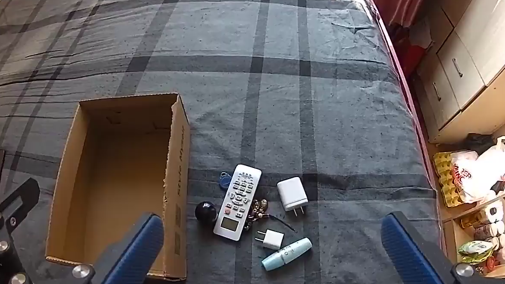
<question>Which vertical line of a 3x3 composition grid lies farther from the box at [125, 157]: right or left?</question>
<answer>Right</answer>
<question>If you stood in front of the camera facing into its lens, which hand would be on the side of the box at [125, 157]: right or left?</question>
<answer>Right</answer>
